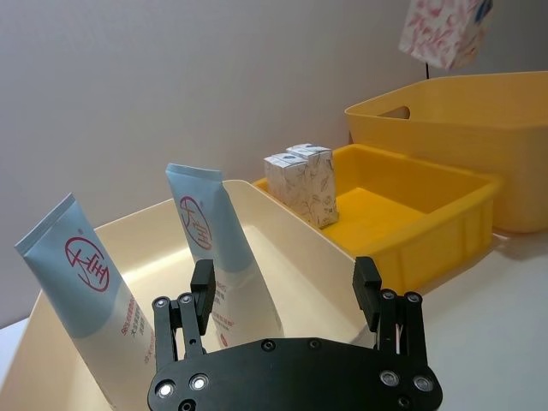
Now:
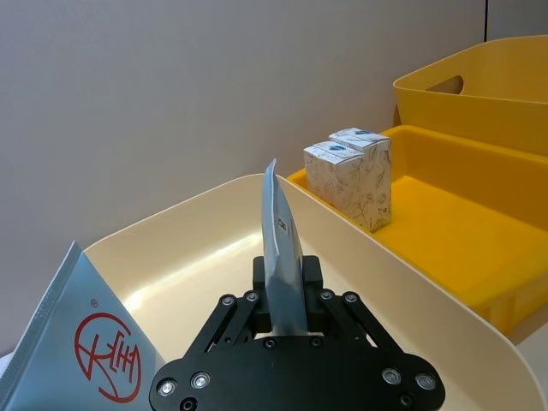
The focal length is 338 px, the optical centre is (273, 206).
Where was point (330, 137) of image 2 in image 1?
[287, 150]
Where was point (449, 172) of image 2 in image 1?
[387, 181]
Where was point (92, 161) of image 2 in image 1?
[91, 163]
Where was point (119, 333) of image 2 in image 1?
[96, 255]
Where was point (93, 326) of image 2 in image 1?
[78, 244]
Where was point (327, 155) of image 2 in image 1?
[280, 162]
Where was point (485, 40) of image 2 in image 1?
[427, 78]
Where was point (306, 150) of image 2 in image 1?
[265, 159]
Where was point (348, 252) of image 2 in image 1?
[290, 236]
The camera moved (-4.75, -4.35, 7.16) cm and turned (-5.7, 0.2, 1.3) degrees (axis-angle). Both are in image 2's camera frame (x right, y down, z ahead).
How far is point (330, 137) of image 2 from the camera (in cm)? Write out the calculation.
In image 1: (287, 150)
Lens distortion: small
Corrected for the turn = (287, 150) rotated by (5.7, -0.2, -1.3) degrees = (284, 114)
Parallax in x = 284 − 330 = -46 px
Pixels from centre = 284 − 273 = 11 px
Depth = (focal length × move right − pixels from centre × move ahead) / parallax = (338 × (-4.75) − 11 × 7.16) / (-46) = (-1605.5 − 78.76) / (-46) = -1684.26 / (-46) = 36.6 cm
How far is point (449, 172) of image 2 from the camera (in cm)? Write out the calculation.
In image 1: (387, 181)
Lens distortion: small
Corrected for the turn = (387, 181) rotated by (5.7, -0.2, -1.3) degrees = (386, 144)
Parallax in x = 386 − 449 = -63 px
Pixels from centre = 386 − 273 = 113 px
Depth = (focal length × move right − pixels from centre × move ahead) / parallax = (338 × (-4.75) − 113 × 7.16) / (-63) = (-1605.5 − 809.08) / (-63) = -2414.58 / (-63) = 38.3 cm
